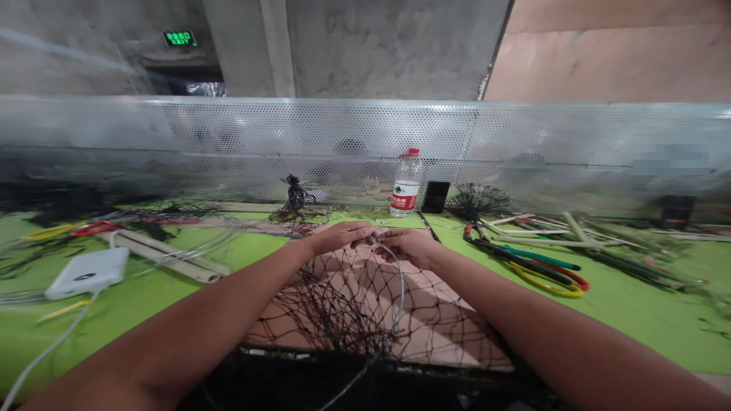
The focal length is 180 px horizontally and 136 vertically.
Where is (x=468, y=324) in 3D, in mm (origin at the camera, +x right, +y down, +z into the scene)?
(154, 231, 264)

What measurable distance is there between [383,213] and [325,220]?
242 mm

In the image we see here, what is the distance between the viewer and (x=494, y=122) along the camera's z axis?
4.516 ft

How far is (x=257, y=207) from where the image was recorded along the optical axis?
722 mm

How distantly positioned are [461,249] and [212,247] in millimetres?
643

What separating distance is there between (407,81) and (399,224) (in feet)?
7.183

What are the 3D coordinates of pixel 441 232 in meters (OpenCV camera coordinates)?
(0.248, 0.111, 0.569)

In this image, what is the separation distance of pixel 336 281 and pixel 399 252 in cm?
14.5

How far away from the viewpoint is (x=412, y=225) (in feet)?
2.057

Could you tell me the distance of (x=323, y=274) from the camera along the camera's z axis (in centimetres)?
35.7

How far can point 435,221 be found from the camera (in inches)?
25.82

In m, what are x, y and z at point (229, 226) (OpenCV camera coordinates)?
(-0.446, 0.088, 0.598)

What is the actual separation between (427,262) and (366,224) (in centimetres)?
13.7

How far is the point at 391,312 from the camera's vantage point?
281mm

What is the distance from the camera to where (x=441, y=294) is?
1.058ft

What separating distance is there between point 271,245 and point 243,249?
6.6 centimetres

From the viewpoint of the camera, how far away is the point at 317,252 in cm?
31.6

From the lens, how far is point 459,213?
674 mm
